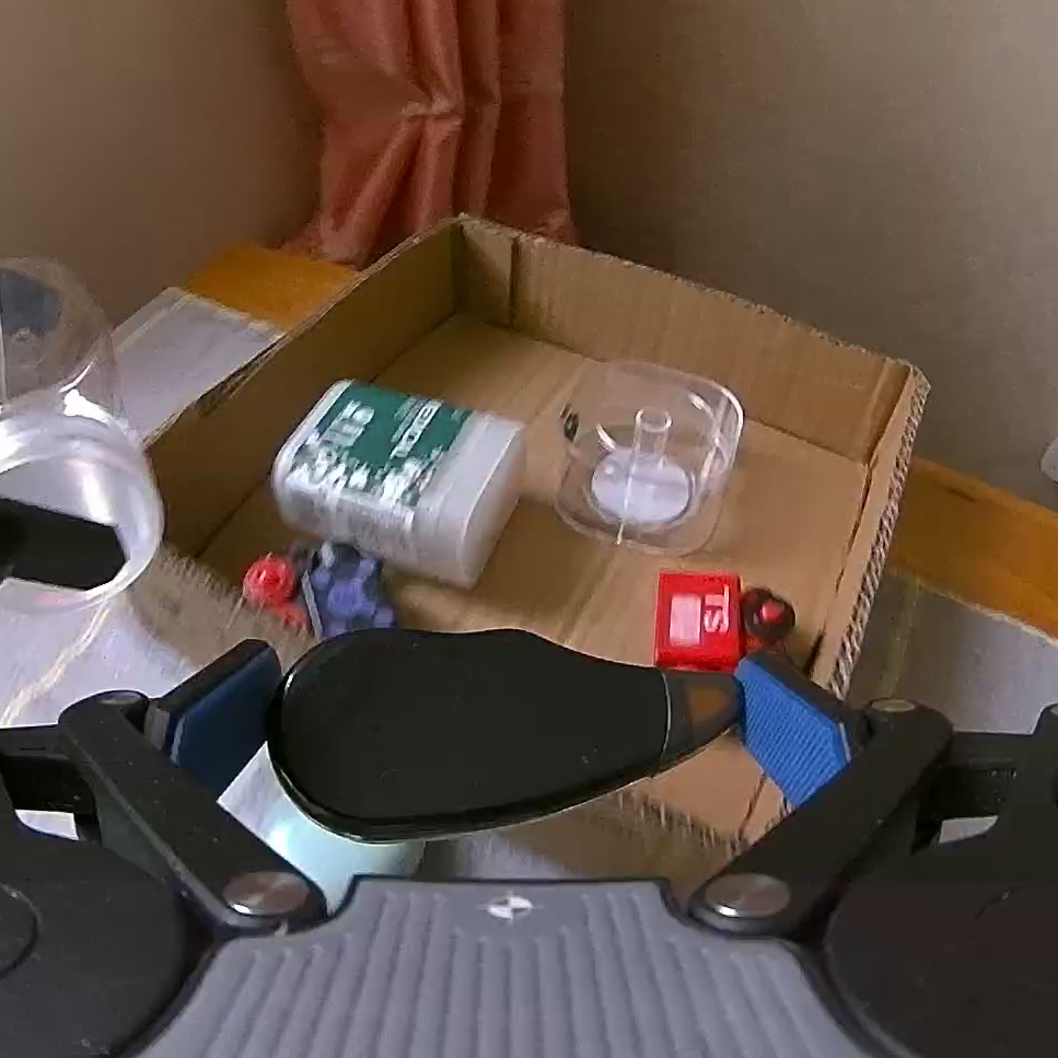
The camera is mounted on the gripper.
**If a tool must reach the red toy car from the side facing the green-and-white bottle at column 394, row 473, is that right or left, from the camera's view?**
left

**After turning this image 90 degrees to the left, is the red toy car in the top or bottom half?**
top

